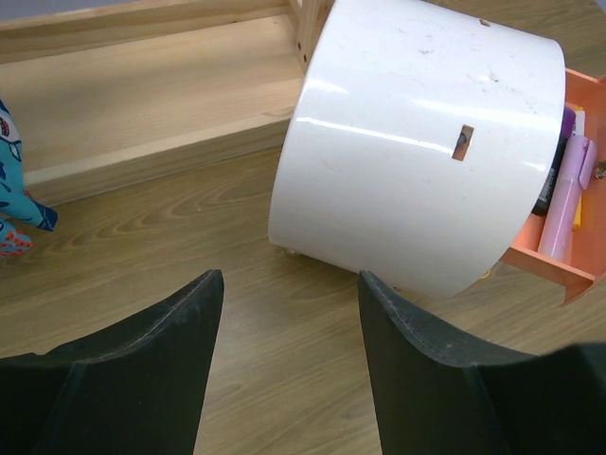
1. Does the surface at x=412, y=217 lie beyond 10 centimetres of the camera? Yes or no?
yes
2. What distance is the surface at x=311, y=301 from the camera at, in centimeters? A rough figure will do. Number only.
43
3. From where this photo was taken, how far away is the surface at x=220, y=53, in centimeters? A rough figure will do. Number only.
53
